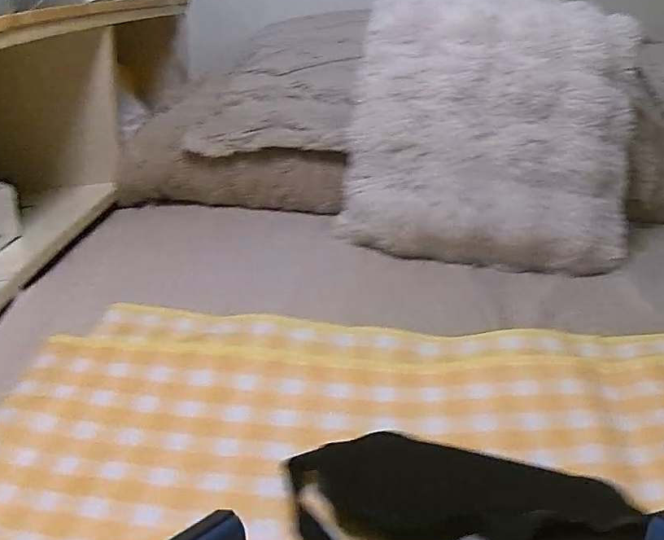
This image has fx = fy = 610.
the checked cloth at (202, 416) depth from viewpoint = 0.465 m
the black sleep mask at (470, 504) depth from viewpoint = 0.348 m
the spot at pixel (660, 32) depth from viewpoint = 1.053 m
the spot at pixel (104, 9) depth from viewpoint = 0.793 m
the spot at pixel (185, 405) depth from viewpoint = 0.475 m
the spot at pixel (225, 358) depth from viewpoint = 0.534 m
